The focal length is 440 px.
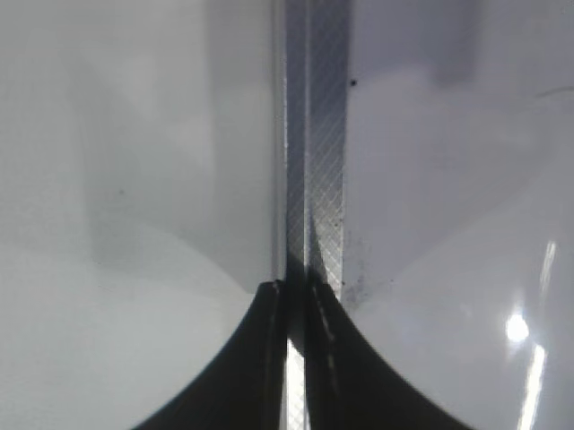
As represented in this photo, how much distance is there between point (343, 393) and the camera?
70 mm

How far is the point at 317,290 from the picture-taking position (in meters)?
0.109

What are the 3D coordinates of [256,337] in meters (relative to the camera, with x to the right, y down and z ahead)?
(-0.006, 0.027, 0.088)

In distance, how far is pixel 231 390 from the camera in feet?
0.231

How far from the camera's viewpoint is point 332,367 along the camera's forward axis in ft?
0.257

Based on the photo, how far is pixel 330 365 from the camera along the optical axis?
7.9 cm

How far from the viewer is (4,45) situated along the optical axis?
0.131 meters

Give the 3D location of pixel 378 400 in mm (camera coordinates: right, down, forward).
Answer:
(14, 31, 68)

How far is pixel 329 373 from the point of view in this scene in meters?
0.077

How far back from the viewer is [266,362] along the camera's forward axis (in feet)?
0.267
